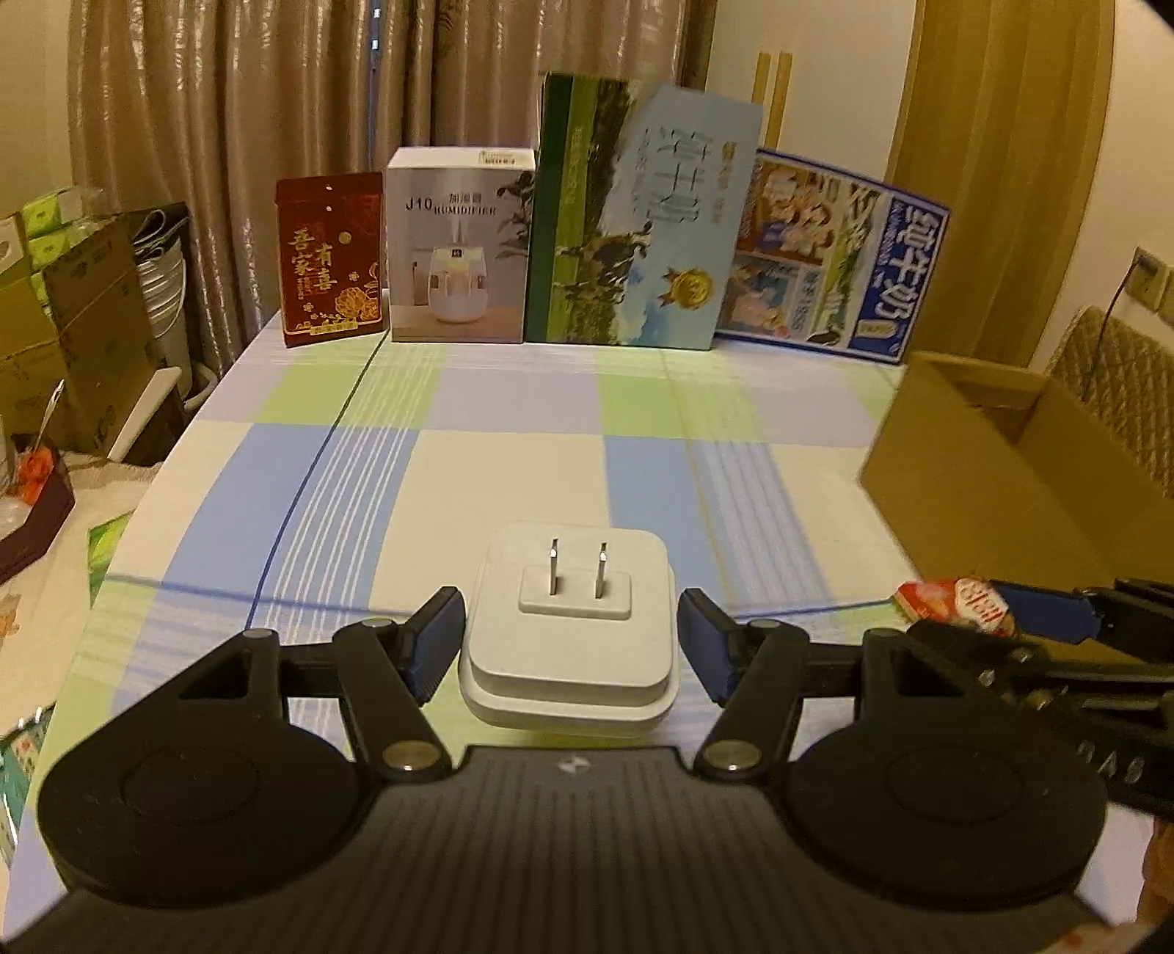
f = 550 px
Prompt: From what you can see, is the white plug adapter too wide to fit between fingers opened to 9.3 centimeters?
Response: no

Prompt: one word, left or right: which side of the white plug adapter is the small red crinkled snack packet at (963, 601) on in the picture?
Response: right

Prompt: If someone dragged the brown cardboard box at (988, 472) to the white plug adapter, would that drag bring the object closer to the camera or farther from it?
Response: closer

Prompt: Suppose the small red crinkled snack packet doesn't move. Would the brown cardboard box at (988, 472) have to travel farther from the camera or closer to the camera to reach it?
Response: closer

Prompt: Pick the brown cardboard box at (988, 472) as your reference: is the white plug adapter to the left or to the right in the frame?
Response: left

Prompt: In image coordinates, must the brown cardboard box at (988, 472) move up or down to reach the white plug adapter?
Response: down

